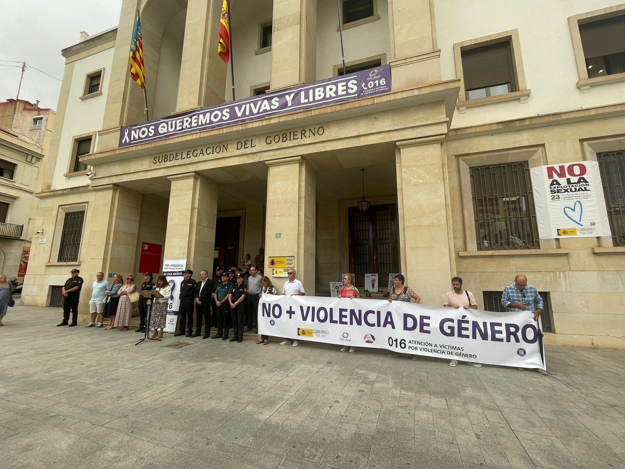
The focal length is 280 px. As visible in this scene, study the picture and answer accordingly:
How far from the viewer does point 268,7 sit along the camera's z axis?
13841 mm

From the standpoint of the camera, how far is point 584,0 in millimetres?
8094

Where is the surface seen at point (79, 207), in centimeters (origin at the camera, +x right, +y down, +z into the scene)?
(-1158, -131, 1431)

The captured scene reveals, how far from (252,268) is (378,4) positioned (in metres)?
12.0

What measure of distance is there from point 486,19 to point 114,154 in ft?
46.3

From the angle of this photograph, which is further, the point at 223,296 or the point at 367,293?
the point at 367,293

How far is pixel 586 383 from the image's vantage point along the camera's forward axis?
176 inches

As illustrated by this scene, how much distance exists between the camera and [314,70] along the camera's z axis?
403 inches

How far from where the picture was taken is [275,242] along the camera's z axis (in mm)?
8408

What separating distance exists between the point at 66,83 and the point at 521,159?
23060 mm

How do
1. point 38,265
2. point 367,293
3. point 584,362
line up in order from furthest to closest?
point 38,265 → point 367,293 → point 584,362

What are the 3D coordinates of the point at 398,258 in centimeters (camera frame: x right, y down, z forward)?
(396, 111, 1271)

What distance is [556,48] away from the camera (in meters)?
8.17

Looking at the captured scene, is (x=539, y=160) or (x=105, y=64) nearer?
(x=539, y=160)

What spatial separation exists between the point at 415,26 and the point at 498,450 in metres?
9.79

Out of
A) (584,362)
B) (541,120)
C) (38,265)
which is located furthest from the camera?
(38,265)

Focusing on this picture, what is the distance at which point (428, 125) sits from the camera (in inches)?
288

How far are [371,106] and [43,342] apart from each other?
34.2ft

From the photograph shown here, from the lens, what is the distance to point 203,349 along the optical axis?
21.7 feet

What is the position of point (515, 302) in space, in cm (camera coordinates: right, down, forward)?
(432, 144, 585)

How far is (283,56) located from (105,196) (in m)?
8.89

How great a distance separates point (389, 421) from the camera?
3.30m

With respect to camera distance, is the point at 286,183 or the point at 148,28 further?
the point at 148,28
